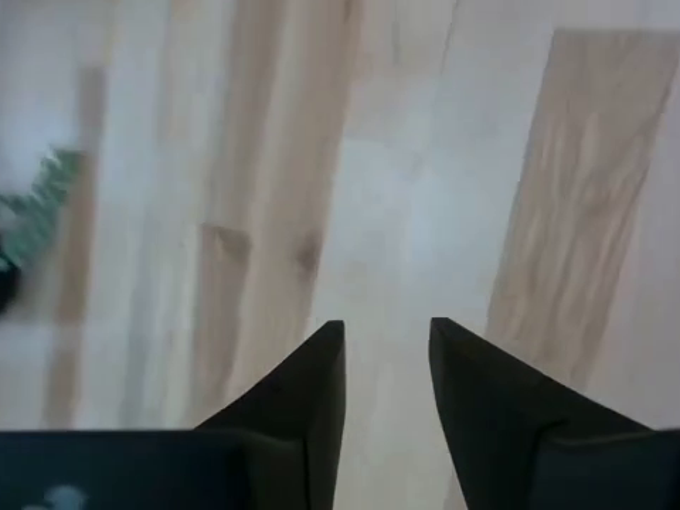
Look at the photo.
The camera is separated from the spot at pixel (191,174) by 27.5 centimeters.
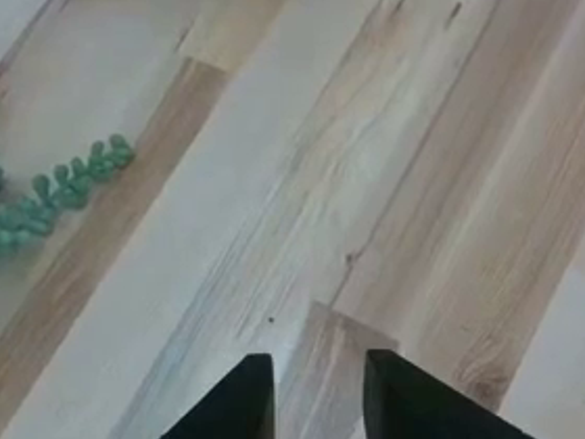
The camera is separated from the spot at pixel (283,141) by 32.2 centimeters.
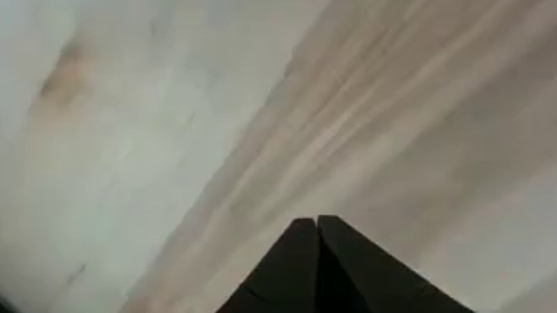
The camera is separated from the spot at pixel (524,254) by 14.0 centimeters.
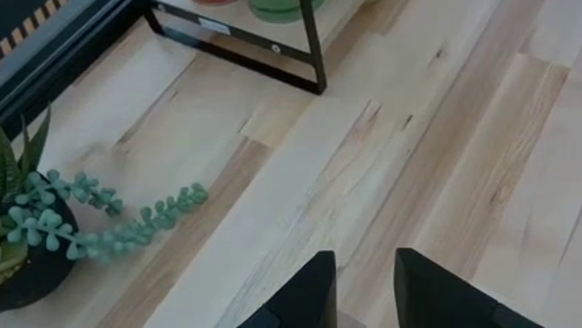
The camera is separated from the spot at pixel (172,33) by 45.7 centimeters.
